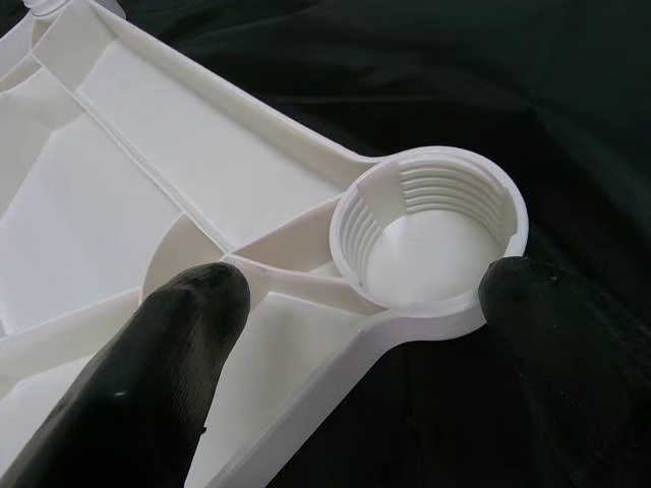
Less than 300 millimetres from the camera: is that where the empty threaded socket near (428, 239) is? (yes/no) Yes
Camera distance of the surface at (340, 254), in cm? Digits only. 12.9
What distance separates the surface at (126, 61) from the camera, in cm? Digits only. 25.5
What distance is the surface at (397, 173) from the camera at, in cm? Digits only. 13.5
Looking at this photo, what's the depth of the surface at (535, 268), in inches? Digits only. 3.3
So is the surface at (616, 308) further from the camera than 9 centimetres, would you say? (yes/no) No
